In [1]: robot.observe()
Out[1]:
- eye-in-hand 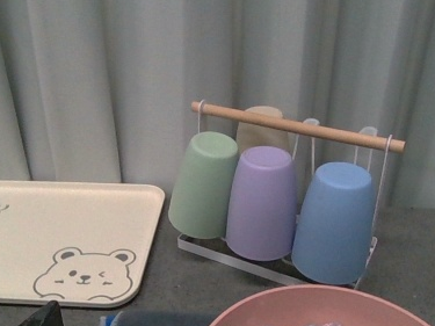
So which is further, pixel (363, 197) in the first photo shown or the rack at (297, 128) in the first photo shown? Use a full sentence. Of pixel (363, 197) in the first photo shown and the rack at (297, 128) in the first photo shown, the more distant from the viewpoint is the rack at (297, 128) in the first photo shown.
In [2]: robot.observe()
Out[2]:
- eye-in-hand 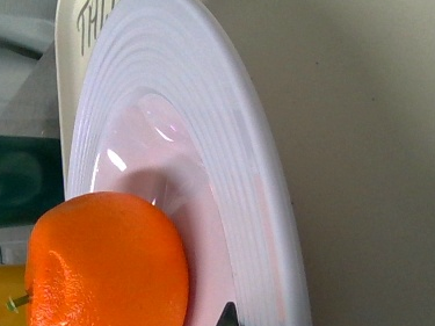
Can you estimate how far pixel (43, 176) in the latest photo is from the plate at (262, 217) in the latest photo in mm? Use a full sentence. A string stretched from the plate at (262, 217) in the latest photo to pixel (43, 176) in the latest photo would measure 289 millimetres.
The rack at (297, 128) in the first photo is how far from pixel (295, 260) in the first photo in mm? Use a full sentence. The distance of pixel (295, 260) in the first photo from the rack at (297, 128) in the first photo is about 151 millimetres.
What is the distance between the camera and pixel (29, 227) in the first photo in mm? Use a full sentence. The estimated depth of pixel (29, 227) in the first photo from the camera is 634 millimetres.
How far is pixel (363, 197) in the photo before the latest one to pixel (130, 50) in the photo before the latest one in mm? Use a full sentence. Pixel (130, 50) in the photo before the latest one lies at a distance from pixel (363, 197) in the photo before the latest one of about 380 millimetres.
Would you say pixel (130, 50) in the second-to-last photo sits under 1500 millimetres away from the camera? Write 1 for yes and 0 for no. 1
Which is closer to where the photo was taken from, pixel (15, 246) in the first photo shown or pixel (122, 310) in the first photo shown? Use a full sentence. Looking at pixel (15, 246) in the first photo shown and pixel (122, 310) in the first photo shown, the camera sits closer to pixel (122, 310) in the first photo shown.
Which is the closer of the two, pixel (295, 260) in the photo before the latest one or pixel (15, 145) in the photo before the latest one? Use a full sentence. Looking at pixel (295, 260) in the photo before the latest one and pixel (15, 145) in the photo before the latest one, what sits nearer the lens is pixel (295, 260) in the photo before the latest one.
